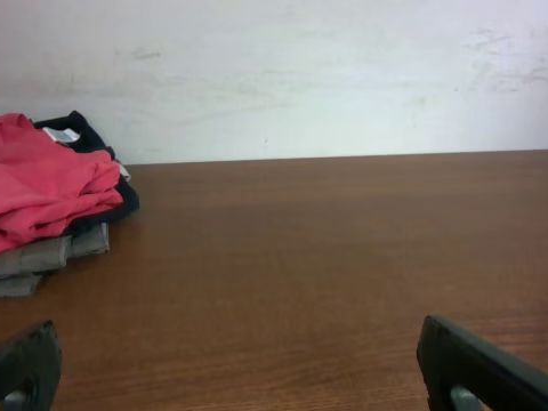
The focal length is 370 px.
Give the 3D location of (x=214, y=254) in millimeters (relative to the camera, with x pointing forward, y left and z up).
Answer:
(404, 67, -53)

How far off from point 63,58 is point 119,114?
0.350 ft

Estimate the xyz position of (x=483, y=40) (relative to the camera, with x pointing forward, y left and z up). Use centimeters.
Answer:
(62.2, -33.5, 26.5)

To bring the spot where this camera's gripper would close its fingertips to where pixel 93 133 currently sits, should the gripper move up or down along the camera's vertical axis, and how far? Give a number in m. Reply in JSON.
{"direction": "up", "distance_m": 0.142}

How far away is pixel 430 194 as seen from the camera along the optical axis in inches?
21.94

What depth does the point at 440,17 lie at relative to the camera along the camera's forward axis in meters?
0.588

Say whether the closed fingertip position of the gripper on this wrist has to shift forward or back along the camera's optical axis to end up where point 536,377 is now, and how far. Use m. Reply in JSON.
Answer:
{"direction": "back", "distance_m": 0.027}

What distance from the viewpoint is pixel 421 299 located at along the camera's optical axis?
36.5cm

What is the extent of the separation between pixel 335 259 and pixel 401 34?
1.285 ft

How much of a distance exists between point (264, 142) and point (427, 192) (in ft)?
0.869

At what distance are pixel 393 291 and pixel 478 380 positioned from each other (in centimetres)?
31.0

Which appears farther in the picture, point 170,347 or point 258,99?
point 258,99

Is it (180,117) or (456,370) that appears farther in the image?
(180,117)

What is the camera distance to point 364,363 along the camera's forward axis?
29.6 cm

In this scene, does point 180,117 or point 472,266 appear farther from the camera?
point 180,117

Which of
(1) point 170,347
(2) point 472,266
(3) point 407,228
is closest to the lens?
(1) point 170,347

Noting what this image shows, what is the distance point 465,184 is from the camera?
0.595 meters

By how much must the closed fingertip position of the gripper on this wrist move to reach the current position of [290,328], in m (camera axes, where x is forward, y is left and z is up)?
(0.226, -0.023, -0.072)

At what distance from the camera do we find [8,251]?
1.049ft

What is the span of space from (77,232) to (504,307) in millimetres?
425

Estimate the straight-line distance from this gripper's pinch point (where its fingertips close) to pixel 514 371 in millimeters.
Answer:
58

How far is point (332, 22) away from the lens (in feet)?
1.828

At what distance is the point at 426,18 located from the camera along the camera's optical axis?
0.585 m

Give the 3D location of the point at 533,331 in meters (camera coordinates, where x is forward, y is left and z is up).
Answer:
(0.340, -0.226, -0.110)

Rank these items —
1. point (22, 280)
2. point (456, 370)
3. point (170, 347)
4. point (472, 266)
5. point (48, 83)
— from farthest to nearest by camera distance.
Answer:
point (48, 83) > point (472, 266) > point (22, 280) > point (170, 347) > point (456, 370)

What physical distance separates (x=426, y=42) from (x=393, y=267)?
39.6 cm

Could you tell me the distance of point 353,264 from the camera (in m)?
0.405
